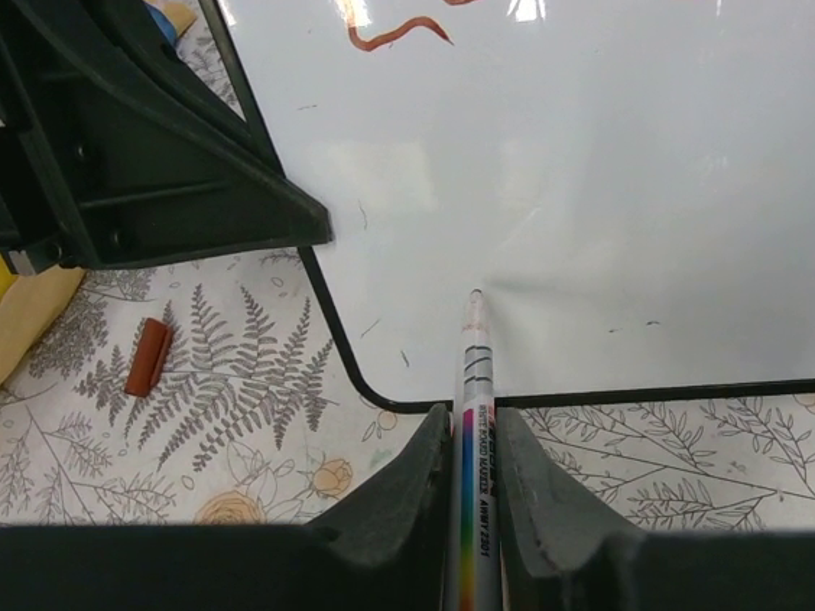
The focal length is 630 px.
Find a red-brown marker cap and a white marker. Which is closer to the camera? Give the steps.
Red-brown marker cap: pixel (148, 358), depth ≈ 32.3 cm
White marker: pixel (474, 428), depth ≈ 14.1 cm
Depths: 14.1 < 32.3
Closer to the camera: white marker
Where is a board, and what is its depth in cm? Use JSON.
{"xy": [729, 182], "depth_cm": 18.0}
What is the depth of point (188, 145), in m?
0.200
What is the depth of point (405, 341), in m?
0.235
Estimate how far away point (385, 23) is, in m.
0.174
